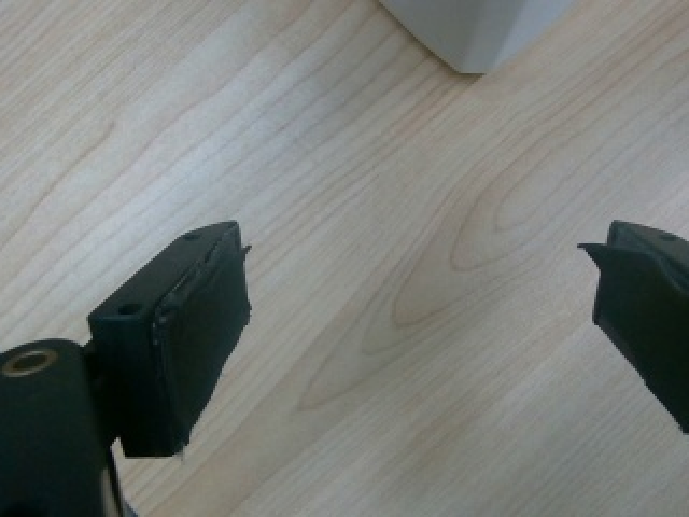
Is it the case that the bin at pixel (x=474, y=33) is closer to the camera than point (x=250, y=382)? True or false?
True.
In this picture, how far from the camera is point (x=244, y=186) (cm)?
From the viewpoint of this photo, point (x=244, y=186) is 18.2 cm away.
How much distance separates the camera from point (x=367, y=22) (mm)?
The distance from the camera to point (x=367, y=22) is 181 mm.
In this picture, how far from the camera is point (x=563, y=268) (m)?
The camera is separated from point (x=563, y=268) by 0.168 m.
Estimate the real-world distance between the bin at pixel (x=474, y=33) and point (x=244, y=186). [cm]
Taking depth into account, the bin at pixel (x=474, y=33) and point (x=244, y=186) are 9.8 cm apart.
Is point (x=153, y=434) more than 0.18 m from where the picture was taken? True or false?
False.
